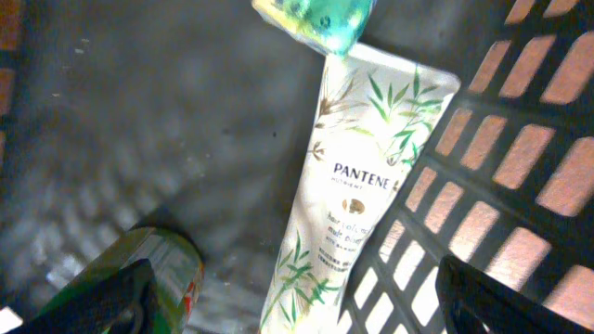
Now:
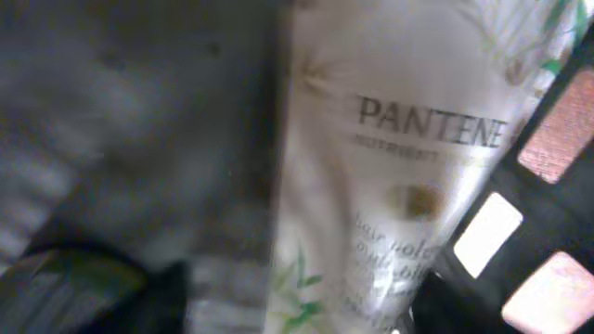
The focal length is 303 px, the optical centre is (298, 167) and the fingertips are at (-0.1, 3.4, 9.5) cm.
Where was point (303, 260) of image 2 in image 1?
[299, 244]
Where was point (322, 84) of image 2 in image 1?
[321, 156]
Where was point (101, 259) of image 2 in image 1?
[180, 237]
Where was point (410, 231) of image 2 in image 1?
[350, 218]
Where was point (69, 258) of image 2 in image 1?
[163, 232]
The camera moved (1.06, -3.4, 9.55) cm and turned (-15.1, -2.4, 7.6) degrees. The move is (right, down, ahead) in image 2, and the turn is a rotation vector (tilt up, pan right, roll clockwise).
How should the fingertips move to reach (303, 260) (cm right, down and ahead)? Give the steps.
Match in image 1: (299, 244)
Lens distortion: small
Without the rotation = (299, 244) rotated by (15.1, 2.4, -7.6) degrees = (316, 161)
Parallax in y = 161 - 260 = -99 px
Pixels from centre = 161 - 167 = -6 px
Depth = (focal length * move down - pixels from centre * move ahead) / parallax = (303 * (-3.4) - (-6) * 9.55) / (-99) = (-1030.2 - (-57.3)) / (-99) = -972.9 / (-99) = 9.8 cm
Right of the camera = (x - centre x) * depth / focal length = (303 - 298) * 9.8 / 303 = 0.2 cm
Down from the camera = (y - centre y) * depth / focal length = (260 - 167) * 9.8 / 303 = 3.0 cm
Offset = (right, down, depth) - fingertips = (0.2, 3.0, 9.8) - (-0.1, 3.4, 9.5) = (0.3, -0.4, 0.3) cm
Would the fingertips close on that exact spot? yes
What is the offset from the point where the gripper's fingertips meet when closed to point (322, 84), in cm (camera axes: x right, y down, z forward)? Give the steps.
Match in image 1: (321, 156)
Lens distortion: small, but the parallax is too slight for a reliable depth
Depth ~ 8.0 cm
Right of the camera = (x - centre x) * depth / focal length = (322 - 298) * 8.0 / 303 = 0.6 cm
Down from the camera = (y - centre y) * depth / focal length = (84 - 167) * 8.0 / 303 = -2.2 cm
Offset = (right, down, depth) - fingertips = (0.6, -2.2, 8.0) - (-0.1, 3.4, 9.5) = (0.7, -5.6, -1.5) cm
Would the fingertips close on that exact spot? no
